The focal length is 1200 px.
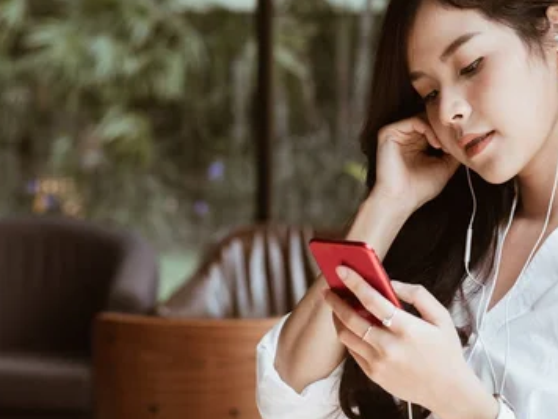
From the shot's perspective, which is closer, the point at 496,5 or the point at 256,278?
the point at 496,5

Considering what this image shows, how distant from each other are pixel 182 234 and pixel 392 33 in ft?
12.0

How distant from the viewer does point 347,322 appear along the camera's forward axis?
134 centimetres

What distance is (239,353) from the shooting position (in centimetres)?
321

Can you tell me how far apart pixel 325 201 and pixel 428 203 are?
3.30 metres

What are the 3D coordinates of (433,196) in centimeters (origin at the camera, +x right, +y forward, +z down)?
(23, 176, -2)

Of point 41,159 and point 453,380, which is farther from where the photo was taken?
point 41,159

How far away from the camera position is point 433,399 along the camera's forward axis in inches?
51.2

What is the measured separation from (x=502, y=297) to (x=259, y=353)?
13.9 inches

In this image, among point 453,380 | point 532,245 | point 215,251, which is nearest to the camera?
point 453,380

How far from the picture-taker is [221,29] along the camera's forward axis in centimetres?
510

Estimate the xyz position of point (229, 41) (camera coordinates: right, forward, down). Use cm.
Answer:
(-21, 510, -71)

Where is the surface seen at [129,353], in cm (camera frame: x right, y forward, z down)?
(-41, 327, 39)

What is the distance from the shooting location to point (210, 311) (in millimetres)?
4312

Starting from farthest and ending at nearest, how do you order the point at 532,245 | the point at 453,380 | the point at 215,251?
the point at 215,251 > the point at 532,245 > the point at 453,380

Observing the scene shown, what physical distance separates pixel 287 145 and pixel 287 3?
1.94ft

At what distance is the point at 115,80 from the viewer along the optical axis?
515 cm

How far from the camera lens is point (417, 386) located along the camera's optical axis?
130cm

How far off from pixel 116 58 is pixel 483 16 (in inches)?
150

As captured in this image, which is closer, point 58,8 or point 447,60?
point 447,60

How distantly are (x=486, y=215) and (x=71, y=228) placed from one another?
335 centimetres

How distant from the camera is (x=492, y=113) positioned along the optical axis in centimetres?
147

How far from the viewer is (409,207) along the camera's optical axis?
1.74 meters
